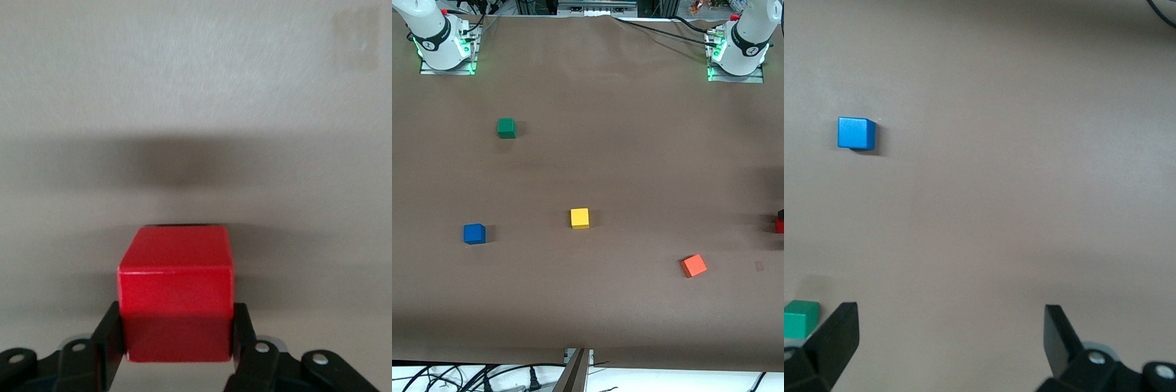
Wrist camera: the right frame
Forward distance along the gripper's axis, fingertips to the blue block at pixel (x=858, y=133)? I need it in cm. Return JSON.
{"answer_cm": 37.6}
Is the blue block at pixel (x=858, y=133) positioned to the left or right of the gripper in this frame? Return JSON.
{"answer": "left"}
